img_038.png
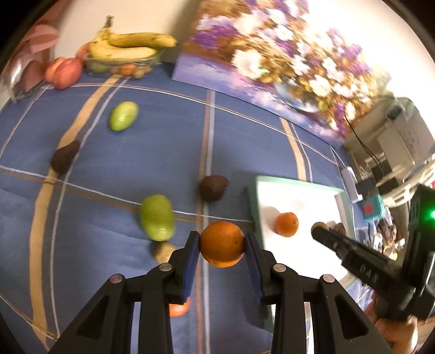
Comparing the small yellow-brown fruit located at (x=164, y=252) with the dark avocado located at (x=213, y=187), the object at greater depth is the dark avocado.
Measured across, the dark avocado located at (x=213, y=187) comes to 39 mm.
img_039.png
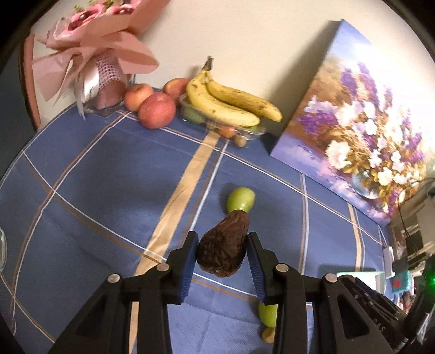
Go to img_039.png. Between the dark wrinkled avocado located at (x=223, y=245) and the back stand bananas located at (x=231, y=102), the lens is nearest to the dark wrinkled avocado.
